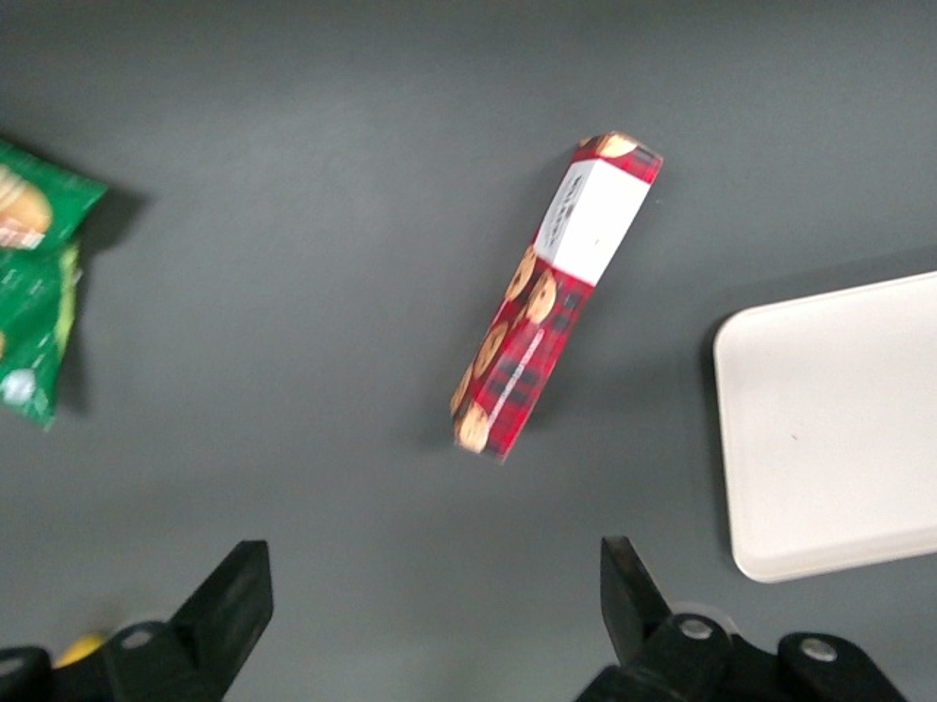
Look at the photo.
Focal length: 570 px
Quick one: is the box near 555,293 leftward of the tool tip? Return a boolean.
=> false
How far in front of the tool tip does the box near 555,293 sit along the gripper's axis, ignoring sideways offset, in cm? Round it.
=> 23 centimeters
